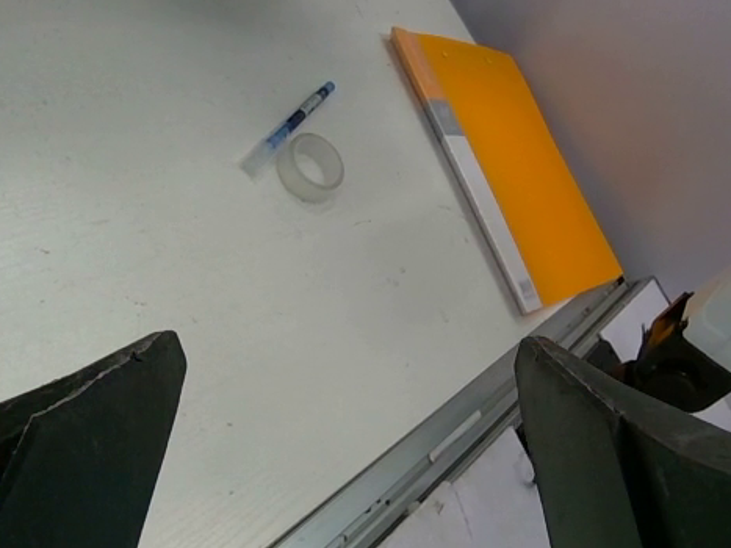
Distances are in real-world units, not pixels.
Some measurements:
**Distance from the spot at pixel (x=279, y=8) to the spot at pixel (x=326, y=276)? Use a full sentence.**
The straight-line distance between the spot at pixel (x=326, y=276) and the spot at pixel (x=279, y=8) is 25.9 cm.

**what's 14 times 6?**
it's 84

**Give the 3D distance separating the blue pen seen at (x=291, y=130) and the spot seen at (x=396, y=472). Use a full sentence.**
The vector from the blue pen seen at (x=291, y=130) to the spot seen at (x=396, y=472) has a length of 26.8 cm.

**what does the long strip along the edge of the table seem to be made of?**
it looks like it's made of metal.

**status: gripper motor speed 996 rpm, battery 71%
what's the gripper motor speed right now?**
the gripper motor speed is 996 rpm.

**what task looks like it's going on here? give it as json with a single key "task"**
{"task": "moving a gripper over a table to pick up or sort stationery"}

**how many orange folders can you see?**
there is one orange folder.

